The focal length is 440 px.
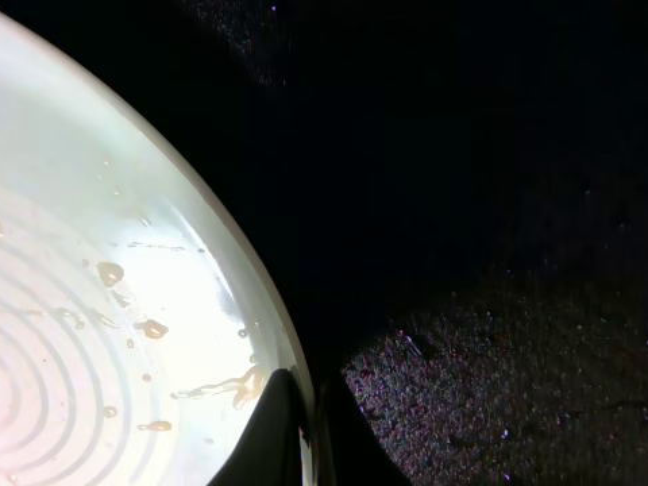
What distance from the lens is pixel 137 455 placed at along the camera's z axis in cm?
10.7

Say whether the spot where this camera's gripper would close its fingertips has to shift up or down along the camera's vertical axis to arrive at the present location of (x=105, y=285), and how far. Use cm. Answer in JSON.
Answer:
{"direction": "up", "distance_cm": 2.5}

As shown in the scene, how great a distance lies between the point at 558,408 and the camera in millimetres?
96

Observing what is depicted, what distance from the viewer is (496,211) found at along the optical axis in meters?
0.08

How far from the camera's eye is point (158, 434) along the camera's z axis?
0.343 ft

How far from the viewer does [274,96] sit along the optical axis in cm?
7.7

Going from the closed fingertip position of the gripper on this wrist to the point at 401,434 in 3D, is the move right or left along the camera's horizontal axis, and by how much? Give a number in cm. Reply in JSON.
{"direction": "right", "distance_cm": 2.4}

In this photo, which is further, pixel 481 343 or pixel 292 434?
pixel 481 343

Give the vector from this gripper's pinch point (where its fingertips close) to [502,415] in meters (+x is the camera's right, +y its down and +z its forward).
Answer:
(0.045, 0.003, 0.002)

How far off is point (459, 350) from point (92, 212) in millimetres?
80

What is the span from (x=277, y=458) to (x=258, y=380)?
1.41 inches

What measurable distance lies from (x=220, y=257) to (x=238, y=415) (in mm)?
39

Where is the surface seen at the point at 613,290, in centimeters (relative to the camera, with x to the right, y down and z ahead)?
(5.4, 0.9, 8.6)

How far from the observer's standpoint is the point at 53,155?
82mm

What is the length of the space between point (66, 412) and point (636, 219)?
13.0cm

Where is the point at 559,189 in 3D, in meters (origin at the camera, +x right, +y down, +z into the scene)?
(0.041, -0.009, 0.080)

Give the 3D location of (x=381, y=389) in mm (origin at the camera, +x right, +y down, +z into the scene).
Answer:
(12, 32, 97)

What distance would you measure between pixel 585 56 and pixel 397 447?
0.284 ft

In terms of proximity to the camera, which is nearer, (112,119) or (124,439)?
(112,119)

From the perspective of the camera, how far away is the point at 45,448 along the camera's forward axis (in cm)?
10.9

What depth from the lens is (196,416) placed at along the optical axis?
10.2cm

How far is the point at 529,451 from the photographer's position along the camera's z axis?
100mm

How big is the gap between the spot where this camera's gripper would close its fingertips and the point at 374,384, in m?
0.02

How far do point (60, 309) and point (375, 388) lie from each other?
7.3 centimetres
